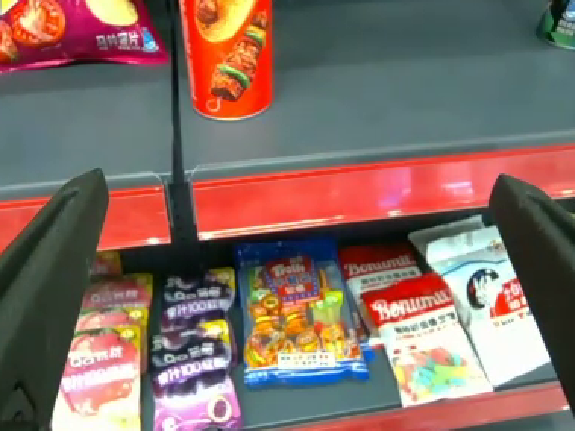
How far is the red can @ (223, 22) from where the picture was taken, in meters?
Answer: 0.332 meters.
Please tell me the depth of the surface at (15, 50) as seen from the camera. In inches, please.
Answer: 16.7 inches.
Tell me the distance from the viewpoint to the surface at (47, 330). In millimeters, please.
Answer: 92 millimeters.
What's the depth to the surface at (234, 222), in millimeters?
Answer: 333 millimeters.
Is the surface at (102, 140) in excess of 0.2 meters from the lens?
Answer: Yes.
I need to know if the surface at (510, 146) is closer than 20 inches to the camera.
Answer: Yes.
